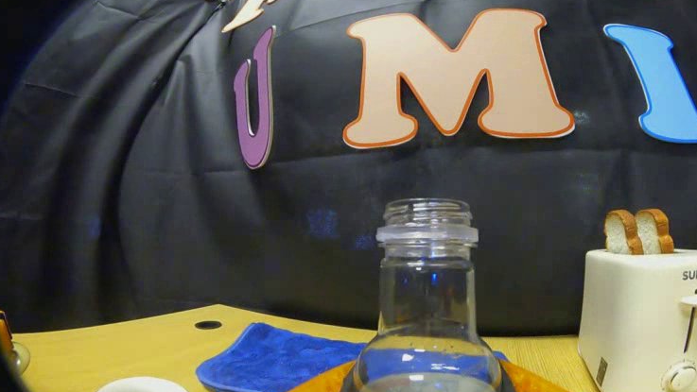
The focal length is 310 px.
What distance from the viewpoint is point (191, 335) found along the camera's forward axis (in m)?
0.466

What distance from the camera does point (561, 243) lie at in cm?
34.4

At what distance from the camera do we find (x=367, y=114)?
0.497 m

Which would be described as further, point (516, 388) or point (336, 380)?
point (336, 380)

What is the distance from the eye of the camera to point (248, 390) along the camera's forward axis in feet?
0.752

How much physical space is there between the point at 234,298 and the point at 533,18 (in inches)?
36.92

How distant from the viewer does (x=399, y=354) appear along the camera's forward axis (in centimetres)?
8.9

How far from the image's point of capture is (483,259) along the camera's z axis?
399 mm

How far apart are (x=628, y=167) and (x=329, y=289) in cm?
56.0

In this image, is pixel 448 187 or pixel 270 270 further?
pixel 270 270

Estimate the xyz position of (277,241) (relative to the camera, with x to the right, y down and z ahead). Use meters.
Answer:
(-0.146, 0.097, 0.592)

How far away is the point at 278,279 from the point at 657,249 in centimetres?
63.5

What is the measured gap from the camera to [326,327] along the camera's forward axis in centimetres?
54.2

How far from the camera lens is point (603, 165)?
0.318 meters

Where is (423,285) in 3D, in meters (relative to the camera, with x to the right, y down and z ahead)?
(0.023, 0.033, 0.091)

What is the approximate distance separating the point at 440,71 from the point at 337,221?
1.099 feet

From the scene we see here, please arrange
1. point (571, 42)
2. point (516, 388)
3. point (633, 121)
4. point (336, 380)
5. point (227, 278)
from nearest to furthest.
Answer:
point (516, 388), point (336, 380), point (633, 121), point (571, 42), point (227, 278)

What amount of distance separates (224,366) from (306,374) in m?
0.109

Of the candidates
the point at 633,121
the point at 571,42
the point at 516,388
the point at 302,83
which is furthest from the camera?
the point at 302,83

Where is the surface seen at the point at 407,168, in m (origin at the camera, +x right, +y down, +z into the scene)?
(0.089, -0.049, 0.461)

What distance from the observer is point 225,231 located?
0.684 m

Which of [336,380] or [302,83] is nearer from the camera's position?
[336,380]

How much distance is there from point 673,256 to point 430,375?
0.247 meters
